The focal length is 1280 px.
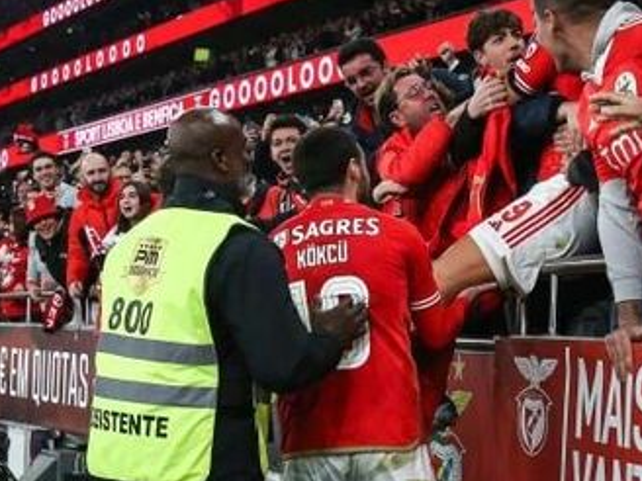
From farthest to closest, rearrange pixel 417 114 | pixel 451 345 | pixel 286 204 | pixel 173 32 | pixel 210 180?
pixel 173 32 > pixel 286 204 > pixel 417 114 > pixel 451 345 > pixel 210 180

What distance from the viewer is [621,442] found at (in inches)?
147

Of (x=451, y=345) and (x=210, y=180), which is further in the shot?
(x=451, y=345)

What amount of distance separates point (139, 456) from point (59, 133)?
37590 millimetres

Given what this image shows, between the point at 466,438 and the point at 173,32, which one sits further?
the point at 173,32

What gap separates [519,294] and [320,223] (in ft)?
2.60

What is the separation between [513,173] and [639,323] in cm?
131

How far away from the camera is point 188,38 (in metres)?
34.3

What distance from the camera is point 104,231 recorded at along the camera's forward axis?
10.1 m

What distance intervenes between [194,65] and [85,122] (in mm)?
4944

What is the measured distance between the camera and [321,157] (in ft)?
13.5

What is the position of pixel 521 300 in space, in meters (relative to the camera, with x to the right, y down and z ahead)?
(0.72, 0.21, 4.56)

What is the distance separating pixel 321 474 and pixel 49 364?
6300 mm

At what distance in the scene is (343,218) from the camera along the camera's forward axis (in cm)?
401

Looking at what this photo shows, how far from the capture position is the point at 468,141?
4.95m

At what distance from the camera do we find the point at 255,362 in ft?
11.0

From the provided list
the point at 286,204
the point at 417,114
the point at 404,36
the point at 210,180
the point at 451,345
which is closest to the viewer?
the point at 210,180

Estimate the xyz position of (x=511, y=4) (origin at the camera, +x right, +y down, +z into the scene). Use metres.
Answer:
(2.70, -3.33, 18.22)

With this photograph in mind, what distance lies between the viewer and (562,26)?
4.03m

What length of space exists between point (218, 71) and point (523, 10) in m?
16.4

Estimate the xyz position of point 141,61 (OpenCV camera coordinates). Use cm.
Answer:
(-519, -523, 3919)

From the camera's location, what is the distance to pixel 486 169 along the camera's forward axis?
4.85m
